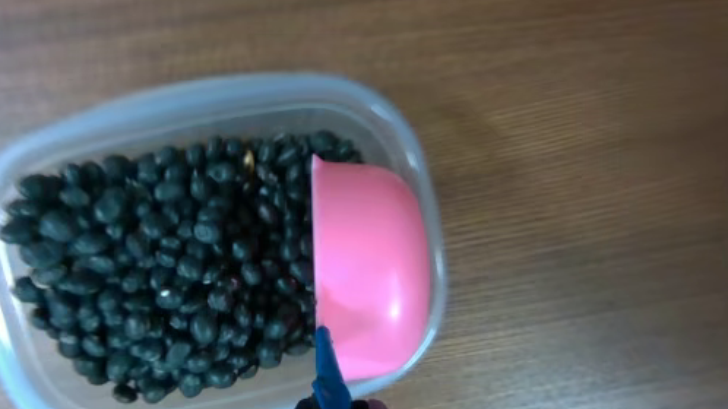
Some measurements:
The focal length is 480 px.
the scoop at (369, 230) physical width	3.7 cm.
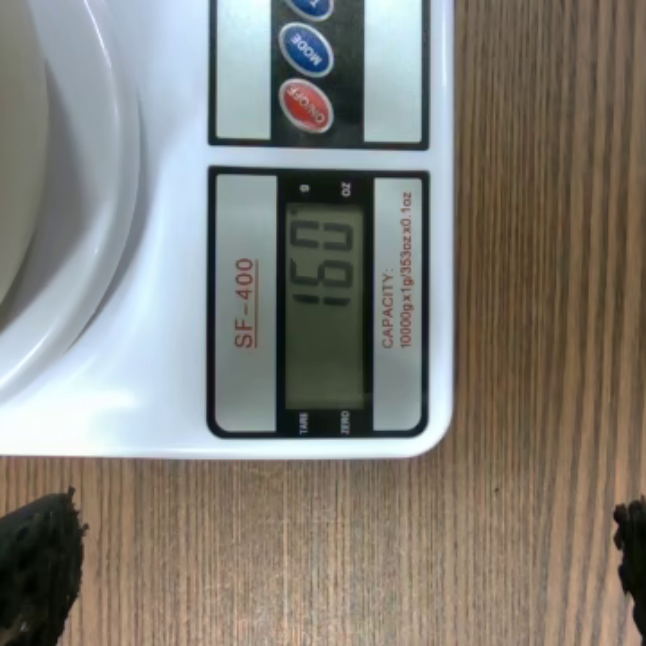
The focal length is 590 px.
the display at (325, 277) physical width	2.0 cm.
